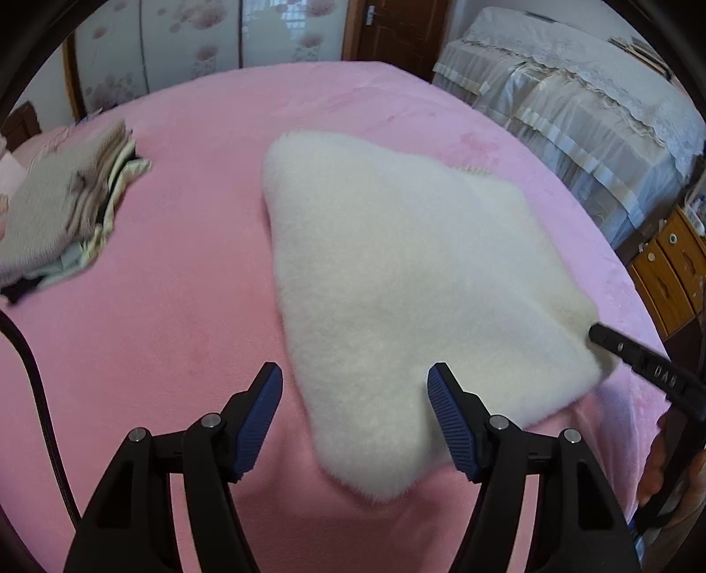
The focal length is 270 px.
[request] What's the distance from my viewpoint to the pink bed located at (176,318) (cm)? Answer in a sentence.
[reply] The estimated depth of the pink bed located at (176,318) from the camera is 18 cm.
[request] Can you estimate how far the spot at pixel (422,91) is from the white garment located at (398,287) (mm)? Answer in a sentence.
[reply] distance from the white garment located at (398,287) to the spot at pixel (422,91) is roughly 840 mm
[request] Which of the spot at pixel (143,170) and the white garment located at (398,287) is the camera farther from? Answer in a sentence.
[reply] Comparing the white garment located at (398,287) and the spot at pixel (143,170), the more distant object is the spot at pixel (143,170).
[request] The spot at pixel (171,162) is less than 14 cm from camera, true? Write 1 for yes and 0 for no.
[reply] 0
